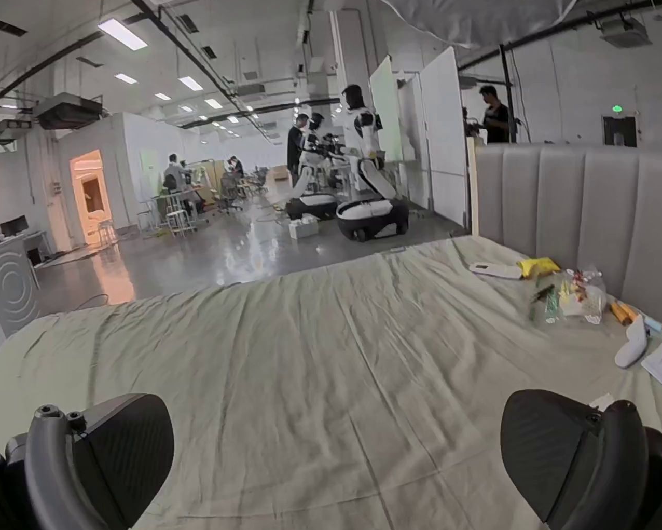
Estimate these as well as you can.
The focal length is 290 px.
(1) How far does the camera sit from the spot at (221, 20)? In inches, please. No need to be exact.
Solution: 188 inches
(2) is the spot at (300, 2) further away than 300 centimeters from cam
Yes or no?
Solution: yes
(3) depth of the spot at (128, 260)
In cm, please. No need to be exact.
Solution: 395 centimeters
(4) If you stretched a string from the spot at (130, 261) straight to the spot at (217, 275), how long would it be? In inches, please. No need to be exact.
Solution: 92 inches
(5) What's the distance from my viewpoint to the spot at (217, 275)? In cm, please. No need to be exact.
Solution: 278 centimeters
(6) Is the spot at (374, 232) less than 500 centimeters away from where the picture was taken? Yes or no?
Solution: yes
